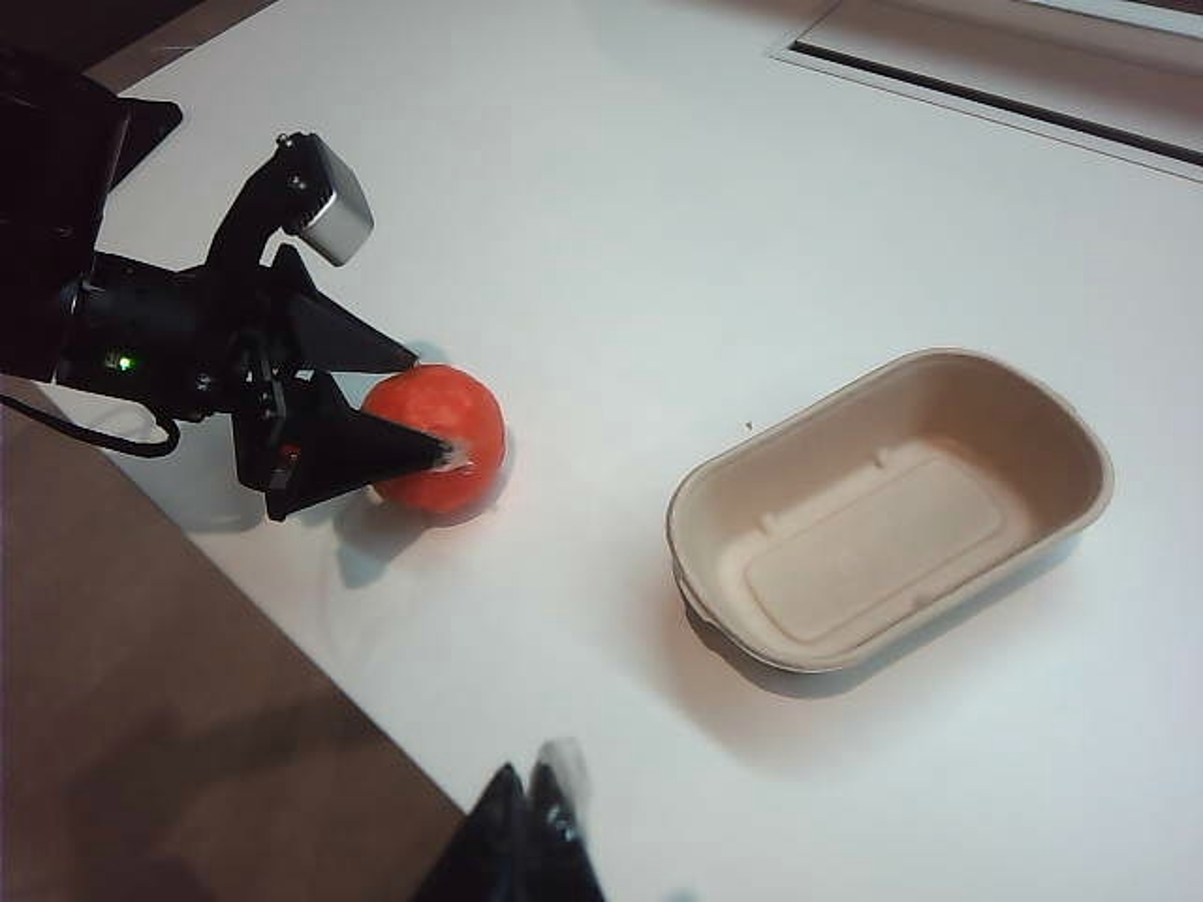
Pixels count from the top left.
Sanity check: how long is the beige paper lunchbox really?
192 mm.

Say the depth of the beige paper lunchbox.
418 mm.

